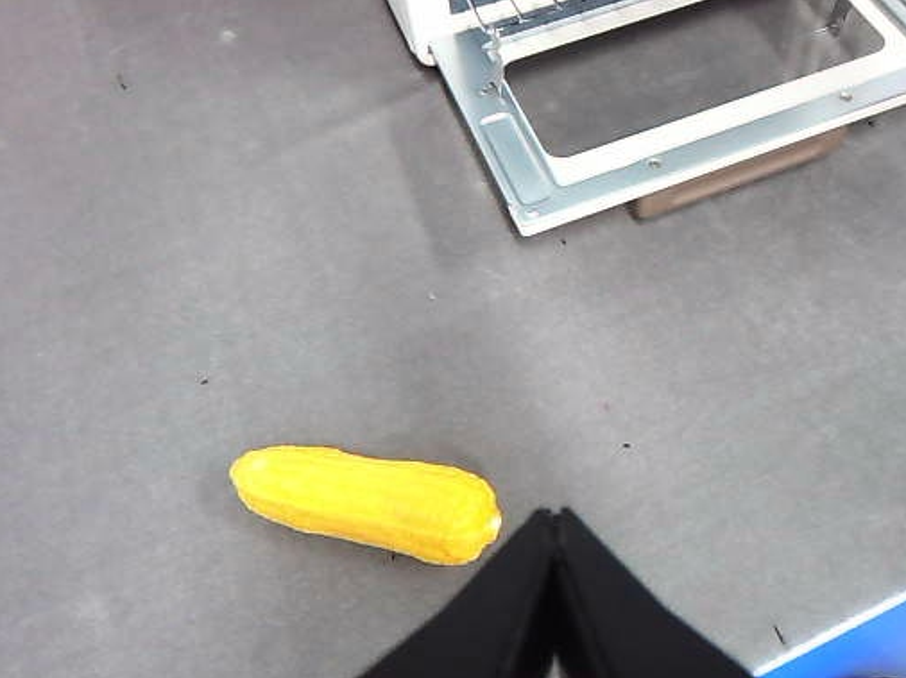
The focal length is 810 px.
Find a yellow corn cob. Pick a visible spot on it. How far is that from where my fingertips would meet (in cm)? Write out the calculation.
Where the fingertips would meet: at (559, 566), depth ≈ 12.3 cm
Yellow corn cob: at (428, 512), depth ≈ 37.2 cm
Forward = object depth - fingertip depth = 37.2 - 12.3 = 24.9 cm
Right of the fingertips ≈ -5.8 cm
Down from the fingertips ≈ 3.5 cm
Straight-line distance = √(forward² + right² + down²) = √(24.9² + (-5.8)² + 3.5²) = 25.8 cm
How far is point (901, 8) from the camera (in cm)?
51.6
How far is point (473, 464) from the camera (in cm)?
42.8
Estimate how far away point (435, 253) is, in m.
0.488
